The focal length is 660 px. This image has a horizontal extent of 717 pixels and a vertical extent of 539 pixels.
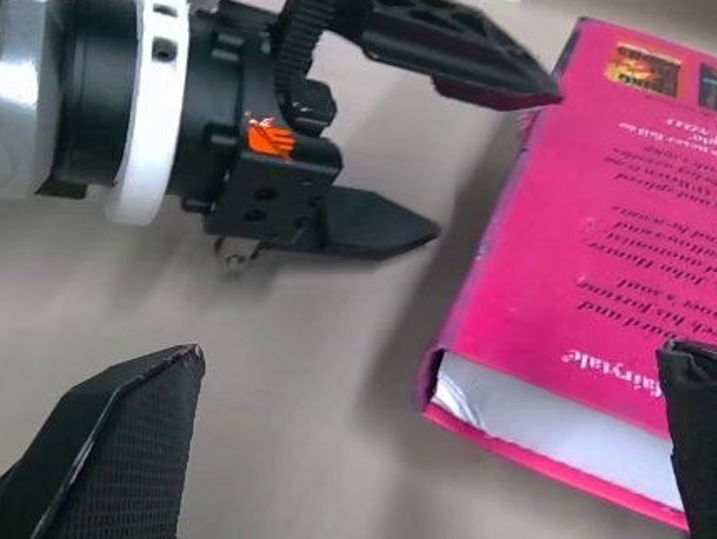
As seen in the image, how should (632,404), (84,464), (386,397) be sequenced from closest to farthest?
(84,464), (632,404), (386,397)

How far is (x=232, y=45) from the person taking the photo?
0.591 ft

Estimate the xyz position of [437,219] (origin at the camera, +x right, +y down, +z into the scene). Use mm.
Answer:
(34, -21, 286)

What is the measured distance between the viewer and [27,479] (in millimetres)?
65

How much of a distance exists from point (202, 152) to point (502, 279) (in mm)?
89

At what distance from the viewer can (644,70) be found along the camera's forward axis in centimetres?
28.8

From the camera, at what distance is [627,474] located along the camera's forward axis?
0.561ft

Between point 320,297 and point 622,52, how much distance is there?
0.591 feet

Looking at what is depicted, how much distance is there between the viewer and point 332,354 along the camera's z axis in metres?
0.223

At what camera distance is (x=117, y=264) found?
9.25 inches

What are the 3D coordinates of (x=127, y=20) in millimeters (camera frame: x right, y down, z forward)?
(-57, -62, 167)

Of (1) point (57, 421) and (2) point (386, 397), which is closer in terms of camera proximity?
(1) point (57, 421)

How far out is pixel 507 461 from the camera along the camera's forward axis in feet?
0.666

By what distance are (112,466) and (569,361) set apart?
0.418ft

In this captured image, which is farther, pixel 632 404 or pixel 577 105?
pixel 577 105

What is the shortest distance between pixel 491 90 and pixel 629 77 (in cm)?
11.5

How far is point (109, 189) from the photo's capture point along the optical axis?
0.614ft

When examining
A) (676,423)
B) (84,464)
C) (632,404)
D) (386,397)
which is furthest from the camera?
(386,397)

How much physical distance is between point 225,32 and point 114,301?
9.8cm

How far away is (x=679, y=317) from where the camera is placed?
0.184 metres

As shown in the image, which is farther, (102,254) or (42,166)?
(102,254)

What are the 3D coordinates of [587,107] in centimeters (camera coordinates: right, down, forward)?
(8.9, -6.3, 26.0)

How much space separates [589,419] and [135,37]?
0.482ft
